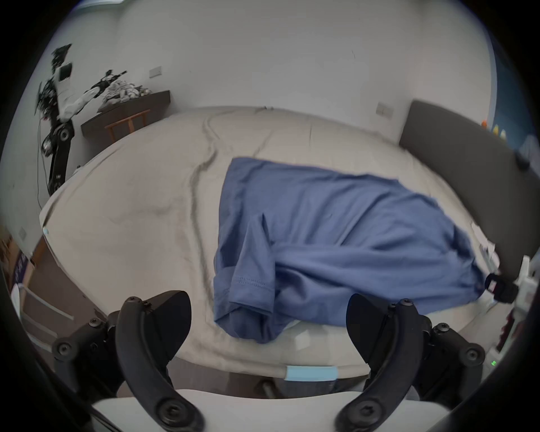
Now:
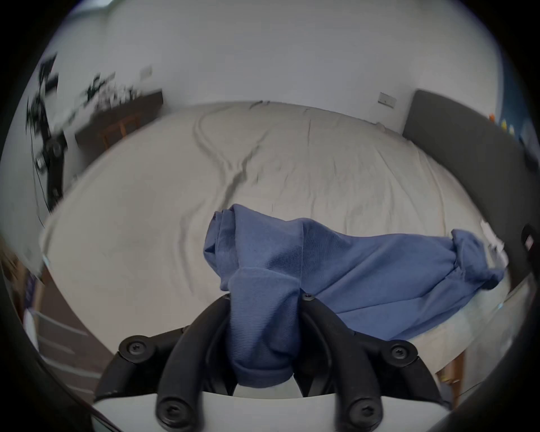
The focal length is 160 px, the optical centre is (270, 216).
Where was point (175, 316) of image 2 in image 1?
[183, 277]
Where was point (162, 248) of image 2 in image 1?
[174, 217]
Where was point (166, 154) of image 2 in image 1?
[178, 146]
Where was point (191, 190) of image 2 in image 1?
[204, 173]
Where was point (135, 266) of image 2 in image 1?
[146, 233]
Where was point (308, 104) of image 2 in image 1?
[310, 112]
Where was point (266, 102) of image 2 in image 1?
[269, 108]
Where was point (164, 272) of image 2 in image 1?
[176, 237]
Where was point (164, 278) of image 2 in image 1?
[176, 242]
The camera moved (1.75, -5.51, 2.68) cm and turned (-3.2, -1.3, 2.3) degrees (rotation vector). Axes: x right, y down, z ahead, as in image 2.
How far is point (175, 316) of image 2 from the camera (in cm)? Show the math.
Same point in image 1: (183, 277)
Lens distortion: too large to triangulate
Depth by eye ≈ 15.3 cm
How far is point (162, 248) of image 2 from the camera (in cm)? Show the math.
Same point in image 1: (174, 217)
Lens distortion: too large to triangulate
Depth by eye ≈ 21.3 cm
